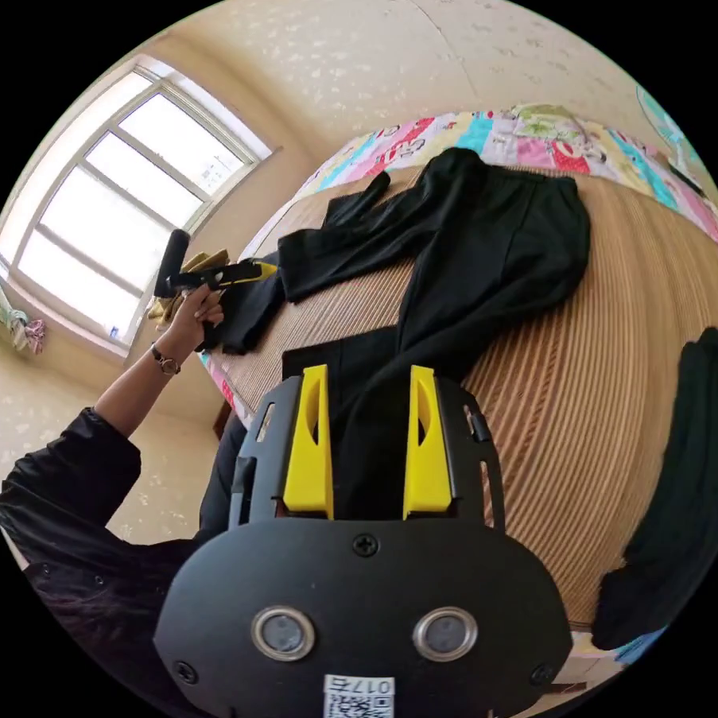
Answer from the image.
<question>Tell me which of pixel (x=518, y=358) and pixel (x=389, y=216) sits nearer to the lens.</question>
<answer>pixel (x=518, y=358)</answer>
<question>If I'm looking through this camera, how far away is pixel (x=558, y=331), in cm? No need to be exact.</question>
<answer>21</answer>
<question>Is pixel (x=225, y=364) located more distant from the camera compared to pixel (x=470, y=366)? (Y/N)</question>
<answer>Y</answer>
<question>Estimate how far from the lens pixel (x=213, y=503) is. [cm] No need to be exact.</question>
<answer>40</answer>
<question>Tell me the distance from the viewpoint to pixel (x=358, y=312). [cm] No need to be exact.</question>
<answer>41</answer>
